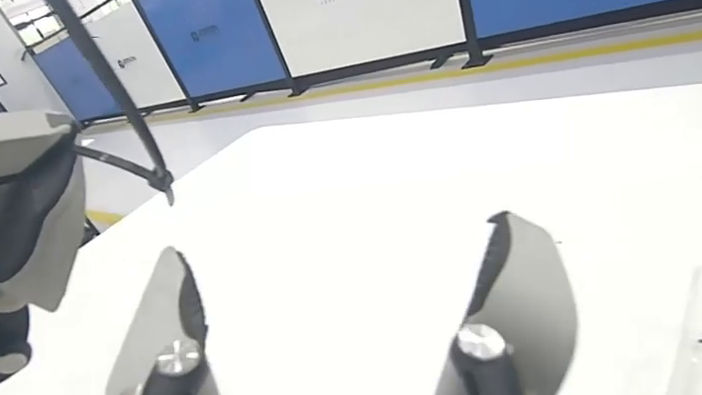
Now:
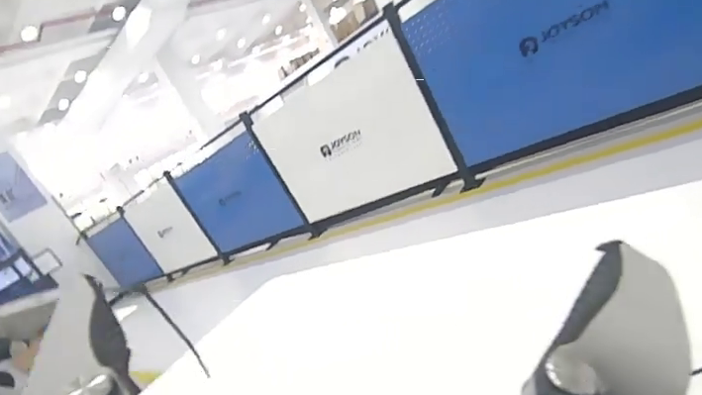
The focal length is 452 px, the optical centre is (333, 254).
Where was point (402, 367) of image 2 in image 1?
[439, 254]
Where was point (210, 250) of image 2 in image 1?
[177, 93]
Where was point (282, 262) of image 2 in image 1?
[258, 118]
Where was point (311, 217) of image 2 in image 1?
[295, 70]
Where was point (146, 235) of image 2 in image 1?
[103, 62]
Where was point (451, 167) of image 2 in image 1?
[460, 36]
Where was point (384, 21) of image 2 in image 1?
out of view
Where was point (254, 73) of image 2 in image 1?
out of view
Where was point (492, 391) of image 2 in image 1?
hidden
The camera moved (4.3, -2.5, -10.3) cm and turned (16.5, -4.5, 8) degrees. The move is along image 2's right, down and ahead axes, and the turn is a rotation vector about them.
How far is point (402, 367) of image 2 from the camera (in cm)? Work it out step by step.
Match in image 1: (439, 254)
Lens distortion: small
With the camera's turn undone = (439, 254) rotated by (-16.5, 4.5, -8) degrees = (491, 370)
Disparity in x = 491 − 402 = 89 px
Pixels from centre = 491 − 333 = 158 px
Depth = (focal length × move right − pixels from centre × move ahead) ÷ disparity = (452 × 4.3 − 158 × (-10.3)) ÷ 89 = (1943.6 − (-1627.4)) ÷ 89 = 3571 ÷ 89 = 40.1 cm
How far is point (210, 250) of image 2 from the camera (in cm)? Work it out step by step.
Match in image 1: (177, 93)
Lens distortion: small
With the camera's turn undone = (177, 93) rotated by (-16.5, 4.5, -8) degrees = (212, 250)
Disparity in x = 212 − 210 = 2 px, too small to triangulate
Depth ≈ 422.0 cm
